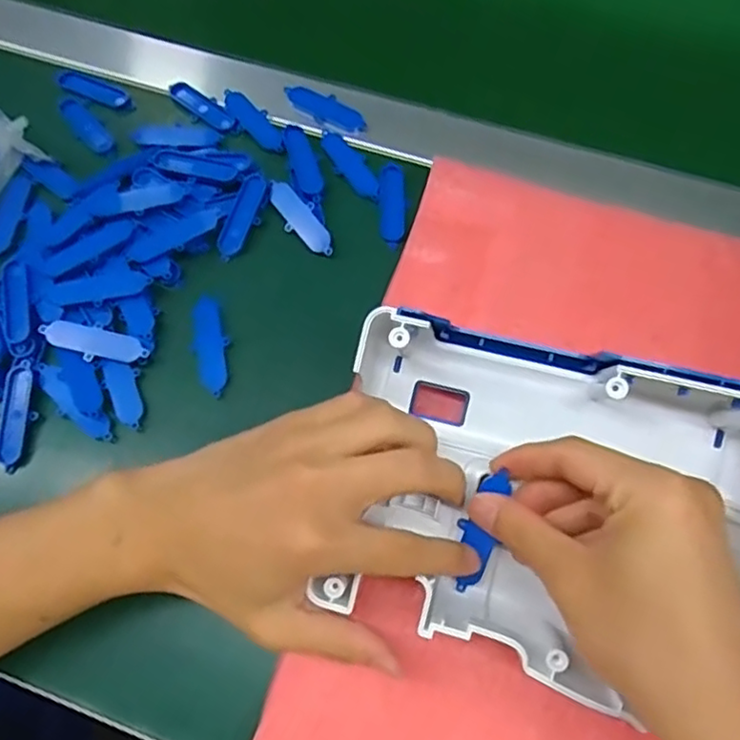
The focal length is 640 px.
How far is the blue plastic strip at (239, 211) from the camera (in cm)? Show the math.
Endpoints: (261, 175), (222, 258)
True span ≈ 5.4 cm
Span in pixels = √((261 − 222)² + (258 − 175)²) = 92 px
Depth = focal length × true span / span in pixels = 640 × 5.4 / 92 = 37.6 cm
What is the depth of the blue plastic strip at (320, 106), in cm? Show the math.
Endpoints: (286, 96), (365, 122)
True span ≈ 5.3 cm
Span in pixels = √((365 − 286)² + (122 − 96)²) = 83 px
Depth = focal length × true span / span in pixels = 640 × 5.3 / 83 = 40.9 cm
